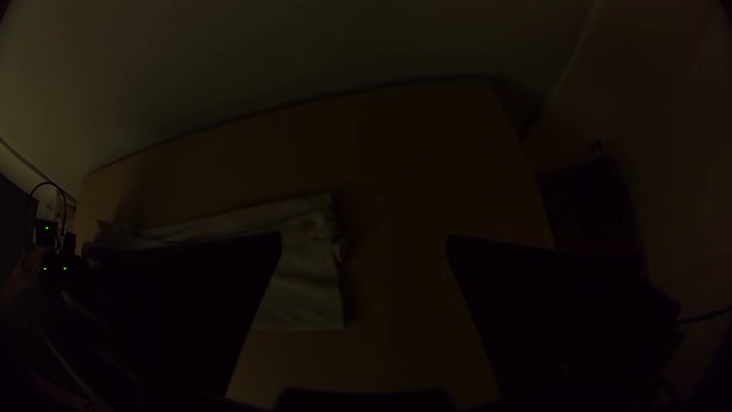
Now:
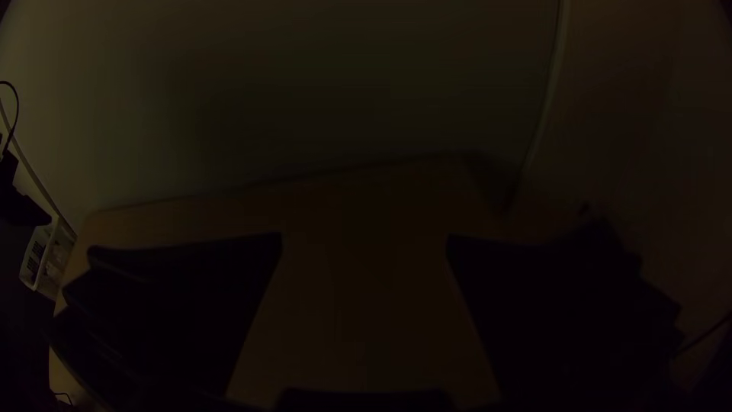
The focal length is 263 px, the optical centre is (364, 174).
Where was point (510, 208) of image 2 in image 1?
[527, 137]
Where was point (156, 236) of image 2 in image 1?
[153, 189]
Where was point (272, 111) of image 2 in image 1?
[271, 30]
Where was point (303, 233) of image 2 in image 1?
[316, 172]
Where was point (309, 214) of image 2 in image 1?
[322, 148]
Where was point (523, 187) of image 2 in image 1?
[543, 118]
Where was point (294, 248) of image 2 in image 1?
[307, 191]
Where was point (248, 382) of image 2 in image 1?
[272, 348]
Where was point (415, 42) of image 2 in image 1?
out of view
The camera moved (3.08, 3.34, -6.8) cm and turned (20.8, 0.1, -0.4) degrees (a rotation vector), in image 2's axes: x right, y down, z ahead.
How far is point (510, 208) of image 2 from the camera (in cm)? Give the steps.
Same point in image 1: (527, 137)
Lens distortion: too large to triangulate
Depth ≈ 80.5 cm
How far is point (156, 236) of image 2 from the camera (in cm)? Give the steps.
Same point in image 1: (153, 189)
Lens distortion: too large to triangulate
Depth ≈ 44.3 cm
